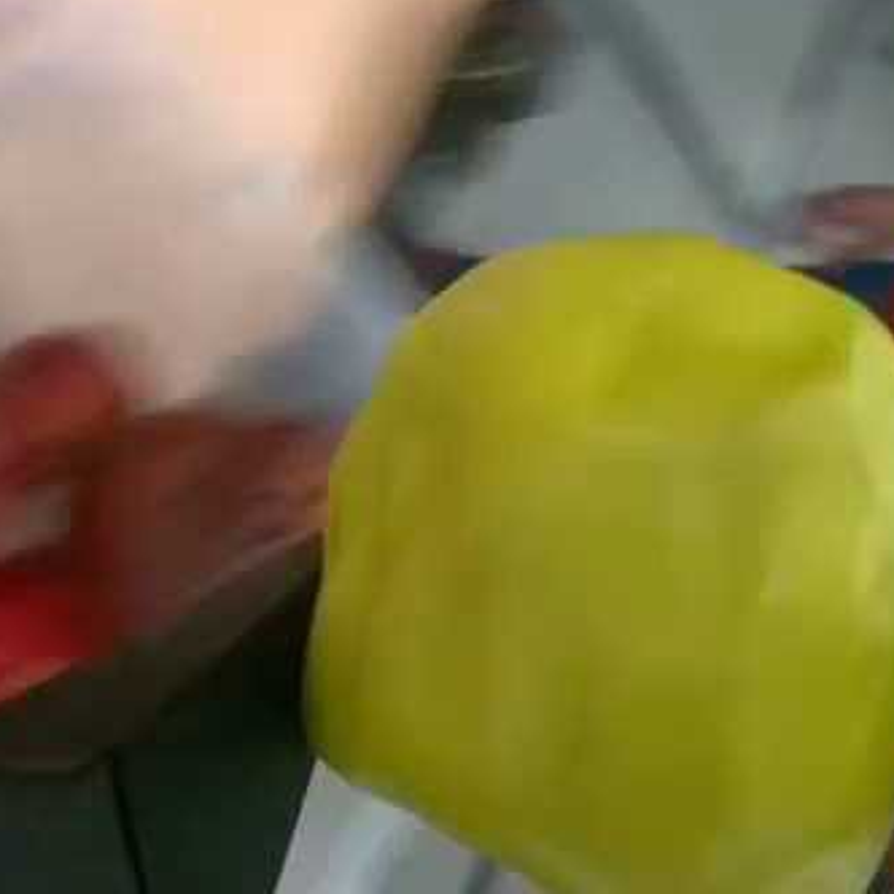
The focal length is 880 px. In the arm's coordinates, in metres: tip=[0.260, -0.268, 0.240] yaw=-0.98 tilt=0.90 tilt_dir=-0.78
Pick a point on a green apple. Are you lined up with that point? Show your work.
Green apple: pixel (644, 558)
Spot straight below the gripper: (12, 399)
Offset right in the picture ≈ -0.025 m, after correcting for the viewing angle (in raw pixels, the point is right of the landing spot)
Offset up in the picture ≈ 0.013 m, after correcting for the viewing angle (in raw pixels, the point is below the landing spot)
Picture right, in the arm's axes = (cos(yaw), sin(yaw)) = (cos(-0.98), sin(-0.98)) = (0.557, -0.830)
Picture up, in the arm's axes = (-sin(yaw), cos(yaw)) = (0.830, 0.557)
Move = offset right · picture right + offset up · picture up = -0.025 · (0.557, -0.830) + 0.013 · (0.830, 0.557) = (-0.003, 0.028) m
Target = tip + move = (0.260, -0.268) + (-0.003, 0.028) = (0.257, -0.240) m
Distance to move = √((-0.003)² + 0.028²) = 0.028 m
Lined up (within 0.02 m)? 0.028 ≥ 0.02, so no
